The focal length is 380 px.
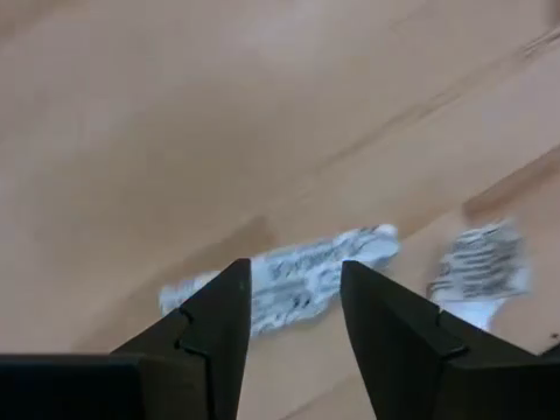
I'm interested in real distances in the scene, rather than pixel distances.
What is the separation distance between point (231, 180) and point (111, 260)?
4.9 cm

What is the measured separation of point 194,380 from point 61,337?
0.345 ft

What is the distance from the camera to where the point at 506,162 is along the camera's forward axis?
161 mm

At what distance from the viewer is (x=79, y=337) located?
0.129m

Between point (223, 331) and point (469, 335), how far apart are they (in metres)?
0.042

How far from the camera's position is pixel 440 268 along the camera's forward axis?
0.541 feet

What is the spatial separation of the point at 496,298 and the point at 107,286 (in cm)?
16.7

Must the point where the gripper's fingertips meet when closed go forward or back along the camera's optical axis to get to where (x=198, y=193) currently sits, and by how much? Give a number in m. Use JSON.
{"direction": "forward", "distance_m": 0.018}

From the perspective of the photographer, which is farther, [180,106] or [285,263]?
[285,263]

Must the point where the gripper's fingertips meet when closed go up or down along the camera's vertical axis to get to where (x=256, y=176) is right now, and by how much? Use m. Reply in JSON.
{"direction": "up", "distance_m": 0.032}

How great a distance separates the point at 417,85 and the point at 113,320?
138mm

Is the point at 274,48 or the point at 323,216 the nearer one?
the point at 274,48

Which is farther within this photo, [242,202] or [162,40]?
[242,202]

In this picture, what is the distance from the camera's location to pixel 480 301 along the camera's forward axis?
174 millimetres

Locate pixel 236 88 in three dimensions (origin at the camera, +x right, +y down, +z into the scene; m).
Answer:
(-0.014, -0.040, 0.123)

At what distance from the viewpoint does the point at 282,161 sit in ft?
0.438

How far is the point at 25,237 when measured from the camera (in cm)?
11.6

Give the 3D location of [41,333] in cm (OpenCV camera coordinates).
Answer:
(-8.2, 4.3, 12.5)

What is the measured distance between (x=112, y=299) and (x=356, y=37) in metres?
0.123

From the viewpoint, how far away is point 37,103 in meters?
0.108

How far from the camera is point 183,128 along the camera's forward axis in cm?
12.1

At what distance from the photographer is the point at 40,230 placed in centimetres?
11.7

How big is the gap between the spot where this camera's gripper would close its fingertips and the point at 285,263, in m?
0.032

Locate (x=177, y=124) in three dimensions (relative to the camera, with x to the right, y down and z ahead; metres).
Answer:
(-0.033, -0.028, 0.121)

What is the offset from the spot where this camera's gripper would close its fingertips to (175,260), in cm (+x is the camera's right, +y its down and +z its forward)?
(-4.1, -0.2, 2.2)
